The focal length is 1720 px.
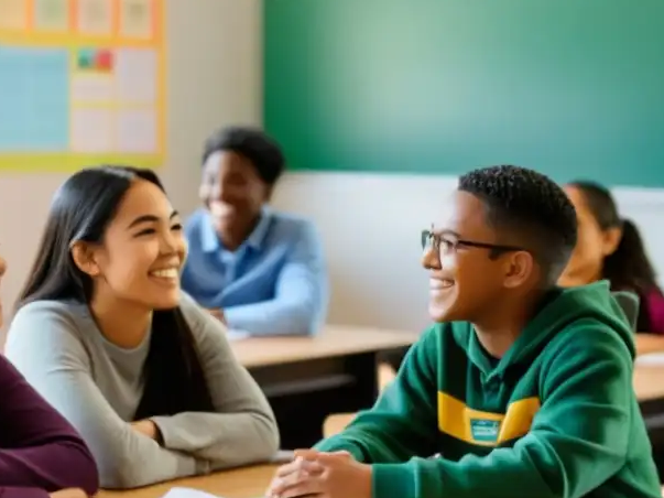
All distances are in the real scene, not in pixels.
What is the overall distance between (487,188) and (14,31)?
3.65 meters

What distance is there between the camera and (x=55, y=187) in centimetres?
624

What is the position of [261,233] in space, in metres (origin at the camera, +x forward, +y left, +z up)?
(5.30, 0.22, 0.05)

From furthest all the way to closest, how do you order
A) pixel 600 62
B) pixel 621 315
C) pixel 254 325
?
pixel 600 62, pixel 254 325, pixel 621 315

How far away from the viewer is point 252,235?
5300 millimetres

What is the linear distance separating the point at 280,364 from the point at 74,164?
198cm

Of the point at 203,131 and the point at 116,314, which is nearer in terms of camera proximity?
the point at 116,314

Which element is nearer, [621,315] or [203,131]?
[621,315]

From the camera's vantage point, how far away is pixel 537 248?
2.72 m

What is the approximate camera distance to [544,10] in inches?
234

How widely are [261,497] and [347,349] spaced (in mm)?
2043

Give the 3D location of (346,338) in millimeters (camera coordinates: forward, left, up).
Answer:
(4982, -42, -259)

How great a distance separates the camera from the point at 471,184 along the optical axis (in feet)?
9.08

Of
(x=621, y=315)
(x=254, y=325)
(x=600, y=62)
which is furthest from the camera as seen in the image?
(x=600, y=62)

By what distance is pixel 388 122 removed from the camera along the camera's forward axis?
6.37 meters

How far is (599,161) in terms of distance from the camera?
580 centimetres

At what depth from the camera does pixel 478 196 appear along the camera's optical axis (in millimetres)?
2738

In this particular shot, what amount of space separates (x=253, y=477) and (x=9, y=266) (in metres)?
3.30

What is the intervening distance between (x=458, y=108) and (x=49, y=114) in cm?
147

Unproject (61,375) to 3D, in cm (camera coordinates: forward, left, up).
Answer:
(291, 46, -21)

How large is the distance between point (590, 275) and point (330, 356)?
29.5 inches

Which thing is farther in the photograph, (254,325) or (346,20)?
(346,20)

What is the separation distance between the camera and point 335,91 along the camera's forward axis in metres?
6.54
